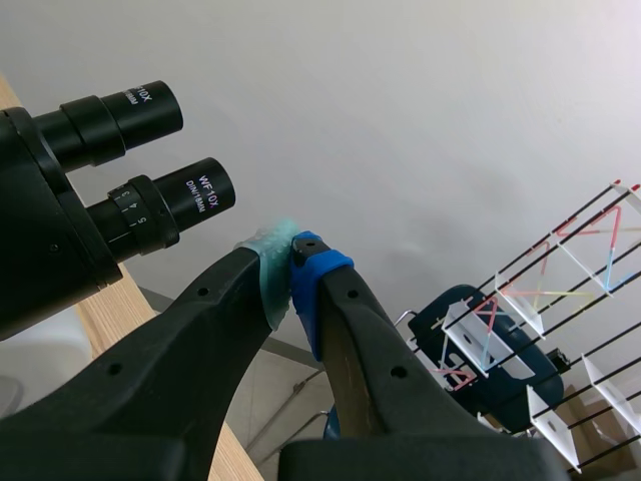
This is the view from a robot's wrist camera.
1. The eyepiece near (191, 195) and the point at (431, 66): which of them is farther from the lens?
the point at (431, 66)
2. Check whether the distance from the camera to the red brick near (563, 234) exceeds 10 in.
no red brick in view
